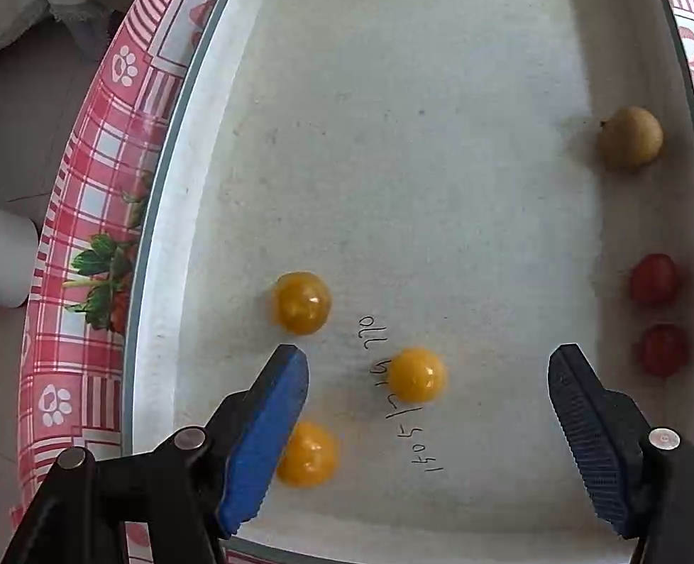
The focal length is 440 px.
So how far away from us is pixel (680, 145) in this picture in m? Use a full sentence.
From the viewpoint of this photo, pixel (680, 145) is 0.128 m away.
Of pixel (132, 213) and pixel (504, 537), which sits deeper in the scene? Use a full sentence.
Of pixel (132, 213) and pixel (504, 537), the camera is farther from pixel (132, 213).
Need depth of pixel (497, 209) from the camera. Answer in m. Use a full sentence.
From where the picture was taken, pixel (497, 209) is about 0.158 m away.
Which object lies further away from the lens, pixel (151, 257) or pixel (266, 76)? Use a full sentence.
Of the two, pixel (151, 257) and pixel (266, 76), the farther is pixel (266, 76).
